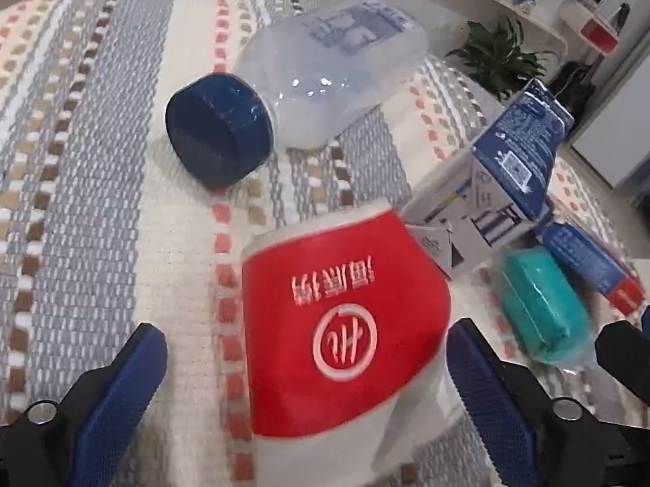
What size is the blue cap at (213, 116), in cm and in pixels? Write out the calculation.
True size ~ 3.7 cm
Edges: (193, 82), (248, 174)
Apparent size = sqrt((248 - 193)**2 + (174 - 82)**2) = 107 px
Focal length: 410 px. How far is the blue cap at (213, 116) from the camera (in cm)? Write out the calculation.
Distance = focal length * true size / apparent size = 410 * 3.7 / 107 = 14.2 cm
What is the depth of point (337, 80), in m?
0.159
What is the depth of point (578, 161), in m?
2.219
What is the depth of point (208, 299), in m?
0.131
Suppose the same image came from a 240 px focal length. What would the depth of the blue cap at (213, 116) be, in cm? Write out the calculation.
Distance = focal length * true size / apparent size = 240 * 3.7 / 107 = 8.3 cm
